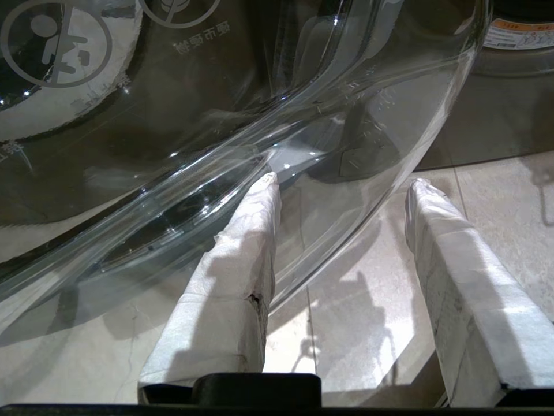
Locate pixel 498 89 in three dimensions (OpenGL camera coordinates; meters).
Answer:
(0.327, 0.176, -0.523)

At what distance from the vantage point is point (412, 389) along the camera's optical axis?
2.034ft

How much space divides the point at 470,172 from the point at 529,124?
15.5 centimetres

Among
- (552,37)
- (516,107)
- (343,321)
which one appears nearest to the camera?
(552,37)

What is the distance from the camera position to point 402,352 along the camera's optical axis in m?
0.645

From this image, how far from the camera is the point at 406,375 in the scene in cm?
63.1

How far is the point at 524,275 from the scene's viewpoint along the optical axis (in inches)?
26.11

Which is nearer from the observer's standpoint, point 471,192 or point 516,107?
point 516,107

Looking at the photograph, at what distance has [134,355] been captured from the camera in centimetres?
69.7

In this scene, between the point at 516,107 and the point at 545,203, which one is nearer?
the point at 516,107

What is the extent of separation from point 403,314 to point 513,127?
391 millimetres

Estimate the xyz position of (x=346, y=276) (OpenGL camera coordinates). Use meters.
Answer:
(0.135, -0.131, -0.709)

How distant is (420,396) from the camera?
0.615 meters

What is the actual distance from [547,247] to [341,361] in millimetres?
457

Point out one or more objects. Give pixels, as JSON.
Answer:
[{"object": "glass door", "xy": [170, 145]}]

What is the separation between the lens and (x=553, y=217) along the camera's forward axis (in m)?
0.696

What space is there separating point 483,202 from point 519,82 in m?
0.286

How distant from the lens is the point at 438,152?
0.683 meters
